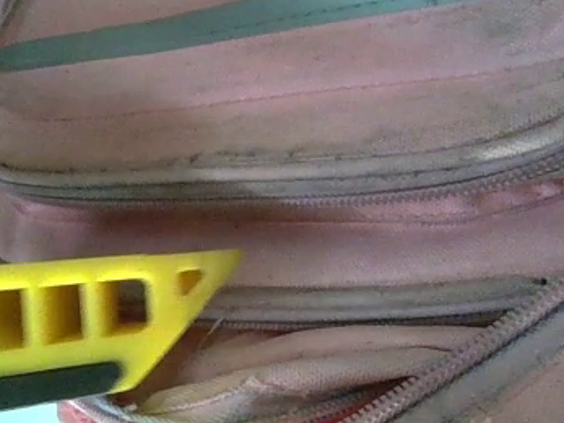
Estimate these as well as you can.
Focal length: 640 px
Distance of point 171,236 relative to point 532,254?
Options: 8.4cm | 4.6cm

8.4cm

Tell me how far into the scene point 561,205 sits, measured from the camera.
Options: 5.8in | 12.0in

5.8in

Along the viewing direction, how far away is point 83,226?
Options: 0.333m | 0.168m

0.168m

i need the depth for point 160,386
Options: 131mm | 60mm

131mm

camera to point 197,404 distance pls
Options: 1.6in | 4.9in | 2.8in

4.9in

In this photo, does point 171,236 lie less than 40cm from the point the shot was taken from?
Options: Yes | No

Yes

